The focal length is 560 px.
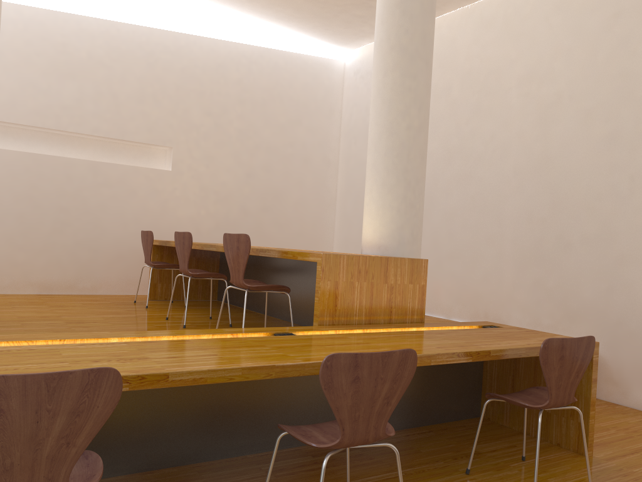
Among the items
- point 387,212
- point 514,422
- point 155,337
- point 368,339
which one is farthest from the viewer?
point 387,212

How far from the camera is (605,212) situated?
4265 mm

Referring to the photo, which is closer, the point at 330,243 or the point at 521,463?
the point at 521,463

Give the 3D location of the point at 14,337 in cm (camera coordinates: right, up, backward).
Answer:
(-115, -36, -209)

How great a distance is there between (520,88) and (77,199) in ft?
14.5

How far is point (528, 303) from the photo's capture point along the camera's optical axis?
4.79m

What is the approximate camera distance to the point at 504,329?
3.25 m

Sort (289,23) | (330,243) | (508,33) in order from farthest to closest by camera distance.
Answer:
(330,243) > (289,23) > (508,33)

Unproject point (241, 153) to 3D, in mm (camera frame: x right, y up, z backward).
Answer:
(-945, 1042, -6625)

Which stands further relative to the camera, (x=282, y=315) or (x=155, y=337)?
(x=282, y=315)

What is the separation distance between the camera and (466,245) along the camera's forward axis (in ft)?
17.8

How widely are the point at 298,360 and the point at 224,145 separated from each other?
4.88 metres

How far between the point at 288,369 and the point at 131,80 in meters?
4.91

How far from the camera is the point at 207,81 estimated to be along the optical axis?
637 cm

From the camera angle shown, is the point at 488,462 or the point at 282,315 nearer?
the point at 488,462

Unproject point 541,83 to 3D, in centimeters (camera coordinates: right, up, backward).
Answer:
(191, 136, -482)

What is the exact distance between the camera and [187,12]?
6.35 meters

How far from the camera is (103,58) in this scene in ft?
18.9

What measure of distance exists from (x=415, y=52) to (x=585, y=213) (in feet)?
6.21

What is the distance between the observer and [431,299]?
5.79 meters

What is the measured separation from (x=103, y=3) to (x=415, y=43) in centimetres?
377

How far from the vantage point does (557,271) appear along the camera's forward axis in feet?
15.0

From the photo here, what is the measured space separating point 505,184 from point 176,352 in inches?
153
